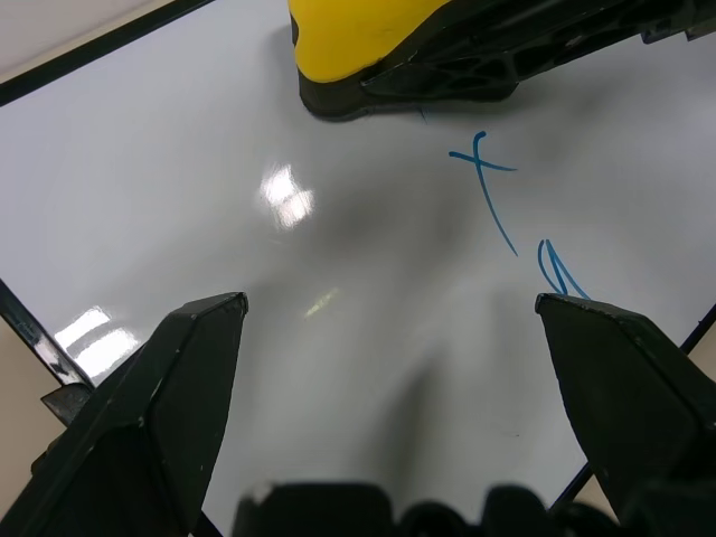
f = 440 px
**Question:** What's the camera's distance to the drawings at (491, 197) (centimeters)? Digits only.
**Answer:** 15.3

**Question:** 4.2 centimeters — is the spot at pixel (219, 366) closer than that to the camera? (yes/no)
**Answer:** no

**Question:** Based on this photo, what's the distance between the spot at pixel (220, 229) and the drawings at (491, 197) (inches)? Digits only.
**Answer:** 3.6

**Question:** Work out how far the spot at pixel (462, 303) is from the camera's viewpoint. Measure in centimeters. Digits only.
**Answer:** 14.0

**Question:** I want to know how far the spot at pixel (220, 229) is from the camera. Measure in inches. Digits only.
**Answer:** 5.1

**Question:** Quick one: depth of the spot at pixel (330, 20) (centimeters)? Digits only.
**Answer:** 11.8

